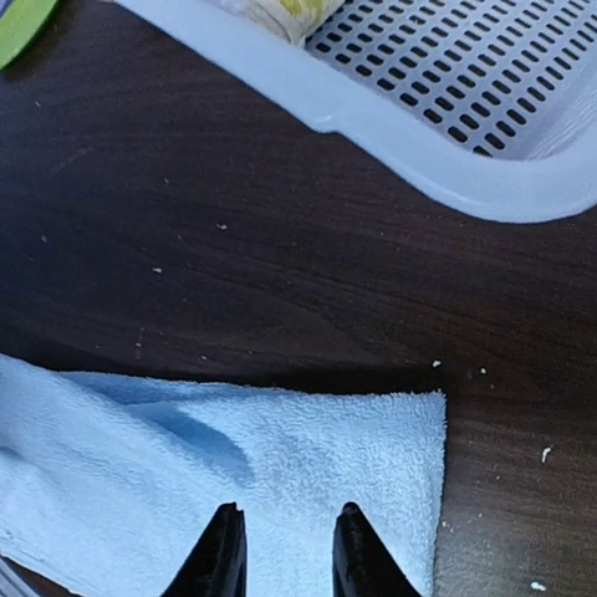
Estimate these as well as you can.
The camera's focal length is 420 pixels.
**Question:** Report the distance the towel located at (106, 472) lies ahead of the fingertips along the gripper's heading.
**Answer:** The towel located at (106, 472): 9.2cm.

**Question:** From the wrist camera, does the towel located at (106, 472) show up left or right of the gripper?
**Answer:** Left for the towel located at (106, 472).

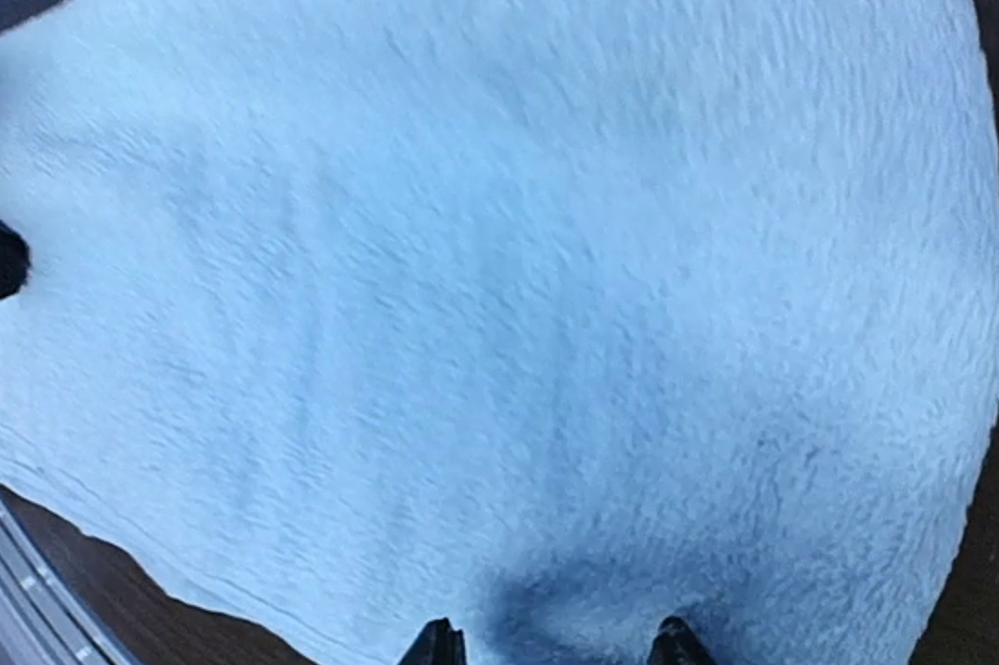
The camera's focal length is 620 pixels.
**Question:** Report the distance the towel located at (518, 253) lies ahead of the fingertips along the gripper's heading.
**Answer:** The towel located at (518, 253): 3.6cm.

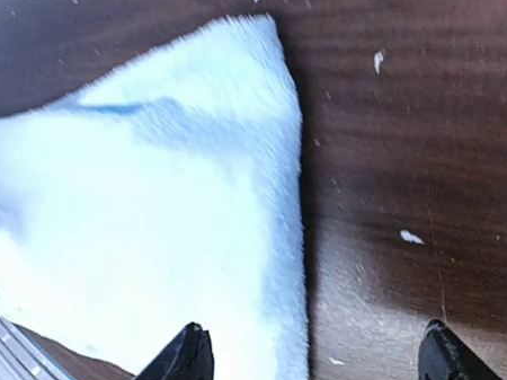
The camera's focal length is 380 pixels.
**Question:** Report the distance the towel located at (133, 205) lies ahead of the fingertips along the gripper's heading.
**Answer:** The towel: 8.2cm.

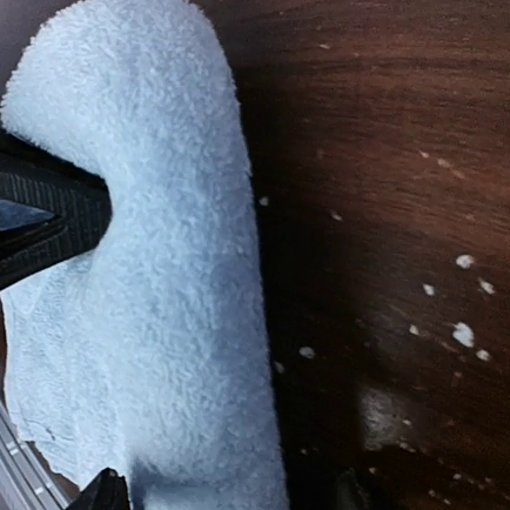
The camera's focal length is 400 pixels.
**Question:** Report the distance the cloth located at (139, 375) lies ahead of the fingertips along the gripper's heading.
**Answer:** The cloth located at (139, 375): 1.0cm.

